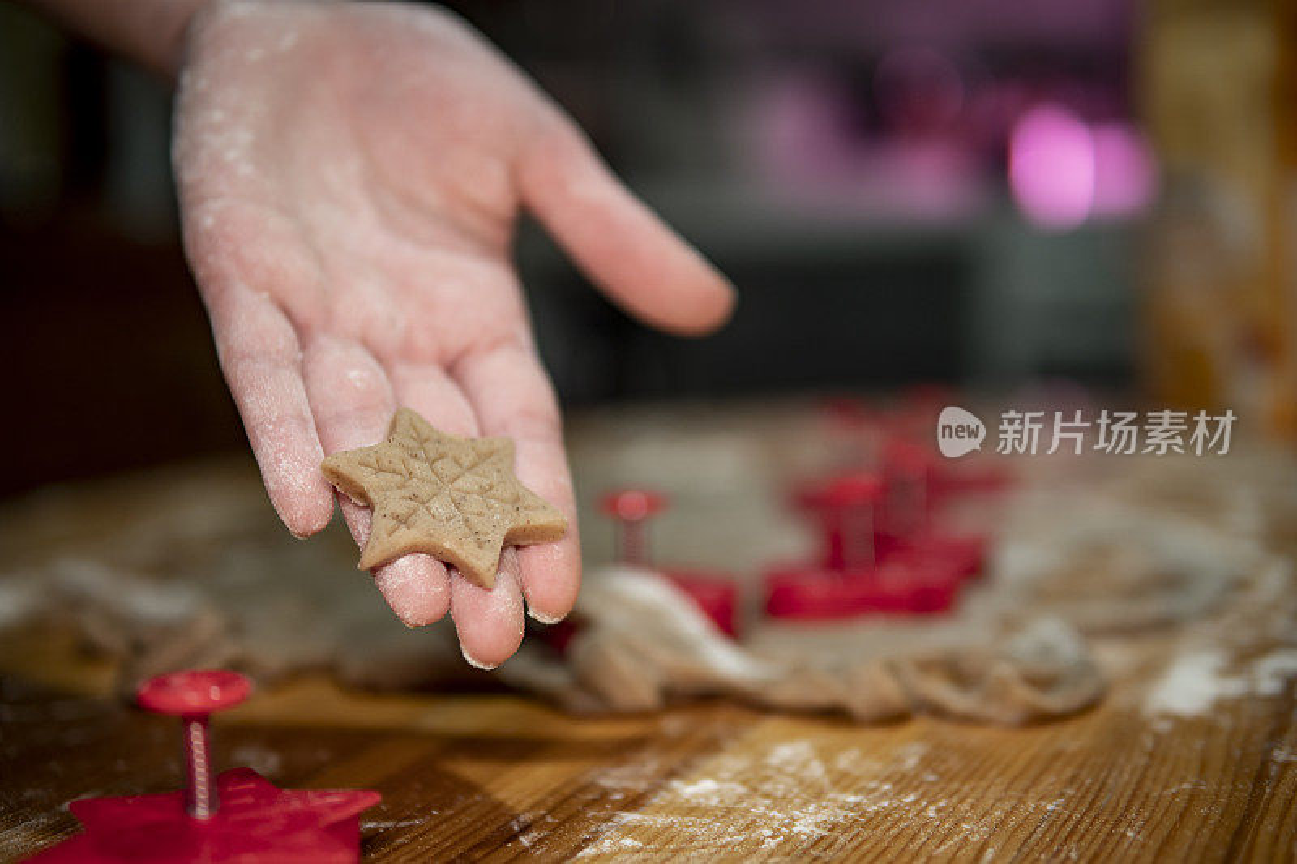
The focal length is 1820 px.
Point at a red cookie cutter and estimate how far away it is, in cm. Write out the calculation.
Pixel: (214, 801)
Edges: (68, 804), (373, 804)
Size in the image = 373 - 68 = 305 px
Actual size ~ 6.3 cm
Distance = focal length * actual size / size in the image = 1820 * 6.3 / 305 = 37.6 cm
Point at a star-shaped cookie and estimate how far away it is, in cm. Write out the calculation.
Pixel: (441, 496)
Edges: (321, 464), (561, 532)
Size in the image = sqrt((561 - 321)**2 + (532 - 464)**2) = 249 px
Actual size ~ 5.7 cm
Distance = focal length * actual size / size in the image = 1820 * 5.7 / 249 = 41.7 cm
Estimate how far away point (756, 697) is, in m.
0.470
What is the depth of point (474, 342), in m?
0.486
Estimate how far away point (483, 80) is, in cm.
52.4
